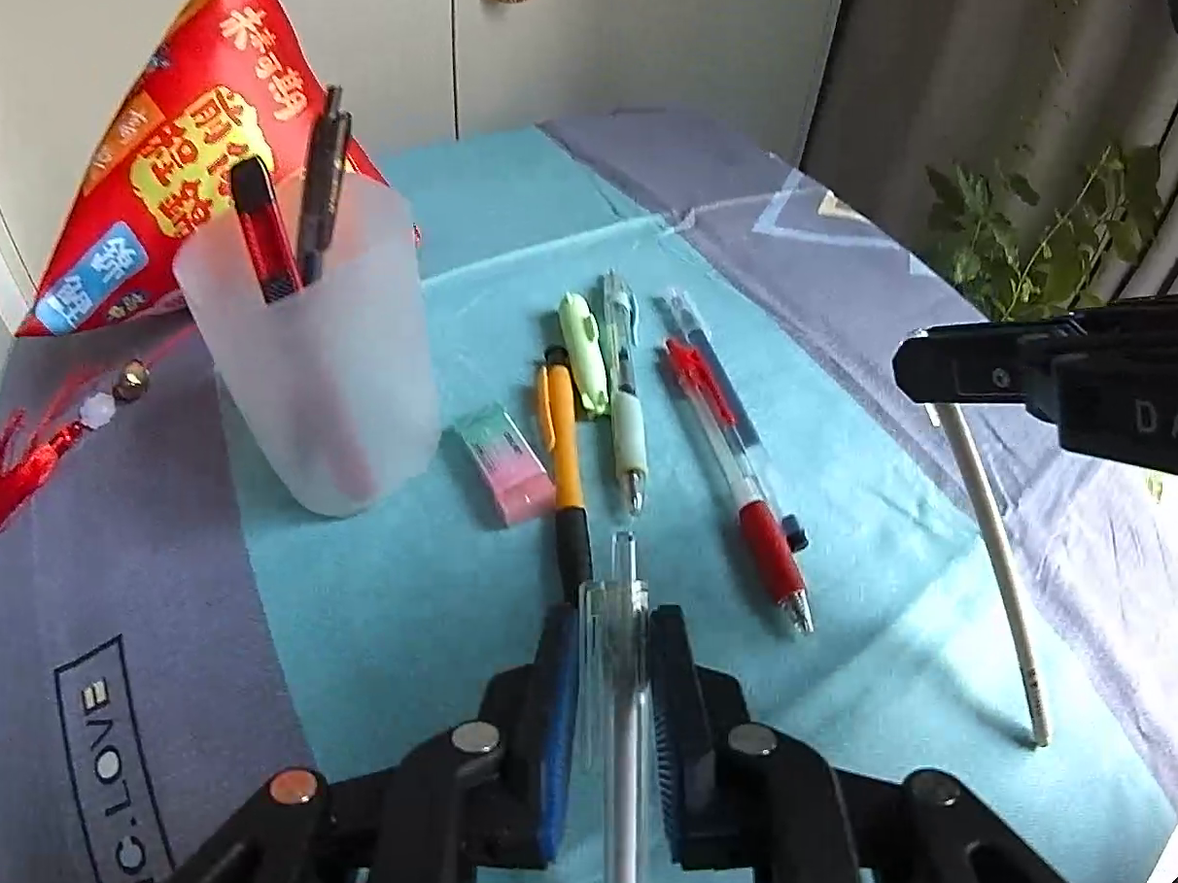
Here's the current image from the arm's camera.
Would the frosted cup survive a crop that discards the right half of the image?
yes
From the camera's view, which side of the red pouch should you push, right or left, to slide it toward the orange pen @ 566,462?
left
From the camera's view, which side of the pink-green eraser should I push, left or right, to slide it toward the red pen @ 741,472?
left
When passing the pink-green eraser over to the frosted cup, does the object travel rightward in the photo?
no
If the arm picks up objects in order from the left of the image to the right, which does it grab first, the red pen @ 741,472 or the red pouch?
the red pouch
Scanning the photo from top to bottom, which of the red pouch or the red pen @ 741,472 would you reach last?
the red pen
